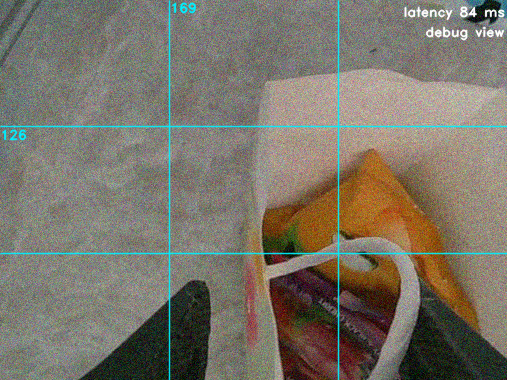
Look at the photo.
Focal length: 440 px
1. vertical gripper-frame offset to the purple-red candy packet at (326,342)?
6.9 inches down
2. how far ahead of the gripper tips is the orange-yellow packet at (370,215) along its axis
approximately 6.3 inches
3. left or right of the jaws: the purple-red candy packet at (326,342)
right
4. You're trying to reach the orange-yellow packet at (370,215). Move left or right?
right
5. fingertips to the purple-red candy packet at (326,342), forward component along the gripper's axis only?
approximately 5.1 inches
